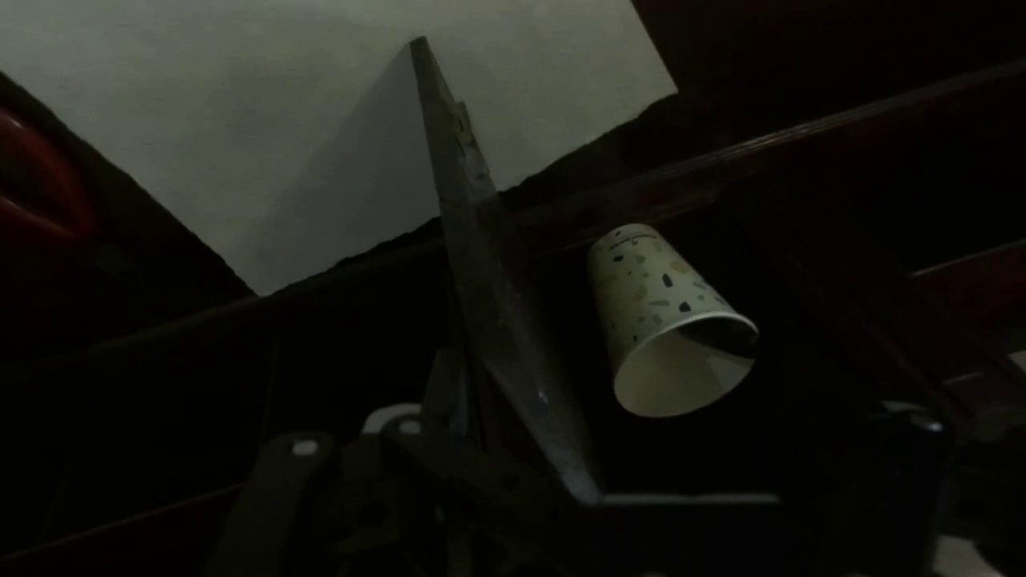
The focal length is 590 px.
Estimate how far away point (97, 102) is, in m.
0.296
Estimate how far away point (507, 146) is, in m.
0.358
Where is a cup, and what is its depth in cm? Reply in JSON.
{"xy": [657, 288], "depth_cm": 34.6}
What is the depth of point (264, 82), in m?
0.306
